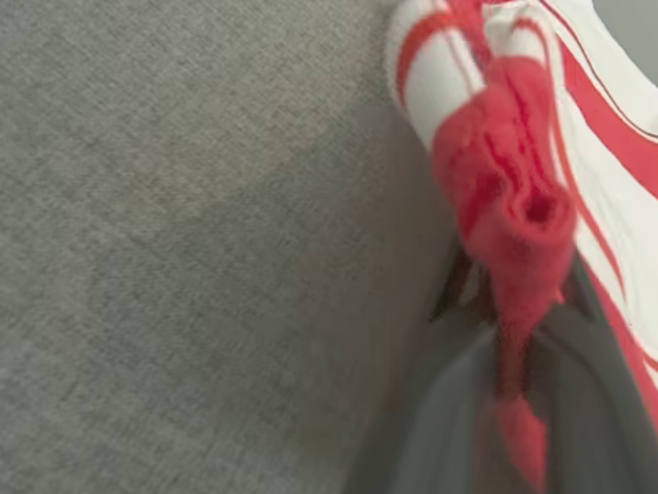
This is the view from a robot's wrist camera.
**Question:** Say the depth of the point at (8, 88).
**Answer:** around 5.5 inches

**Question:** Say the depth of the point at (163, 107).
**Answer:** around 6.1 inches

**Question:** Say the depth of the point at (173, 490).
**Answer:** around 5.1 inches

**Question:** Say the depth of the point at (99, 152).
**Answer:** around 5.7 inches

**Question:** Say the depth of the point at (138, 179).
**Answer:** around 5.8 inches

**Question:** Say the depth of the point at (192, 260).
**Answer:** around 5.7 inches

